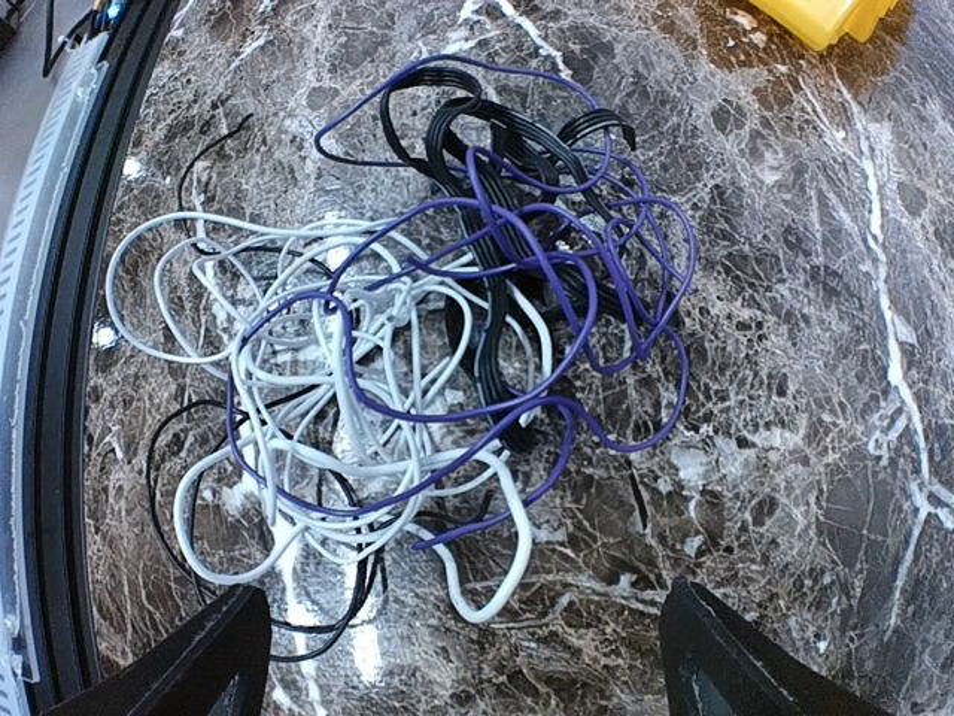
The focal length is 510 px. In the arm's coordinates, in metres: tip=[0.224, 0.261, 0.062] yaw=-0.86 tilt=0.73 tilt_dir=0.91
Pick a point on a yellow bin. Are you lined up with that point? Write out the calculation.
Yellow bin: at (820, 21)
Spot straight below the gripper: (495, 578)
Gap right in the image ≈ 0.136 m
Gap up in the image ≈ 0.184 m
Image right, in the arm's axes = (cos(yaw), sin(yaw)) = (cos(-0.86), sin(-0.86)) = (0.652, -0.758)
Image up, in the arm's axes = (-sin(yaw), cos(yaw)) = (0.758, 0.652)
Move = gap right × image right + gap up × image up = 0.136 × (0.652, -0.758) + 0.184 × (0.758, 0.652) = (0.228, 0.017) m
Target = tip + move = (0.224, 0.261) + (0.228, 0.017) = (0.452, 0.278) m
Length of the move = √(0.228² + 0.017²) = 0.229 m
Lined up (within 0.02 m)? 0.229 ≥ 0.02, so no
